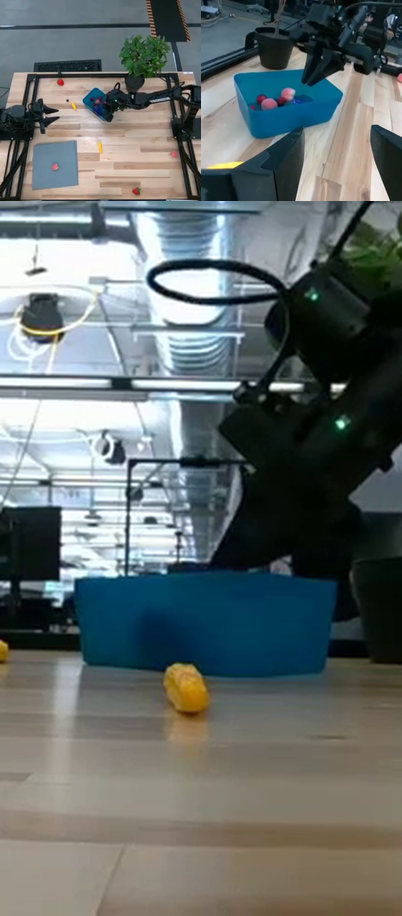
the tupperware at (285, 112) forward separation from the gripper tips along the tool axis - 0.174 m
the tupperware at (285, 112) left/right from fingers - 0.067 m left
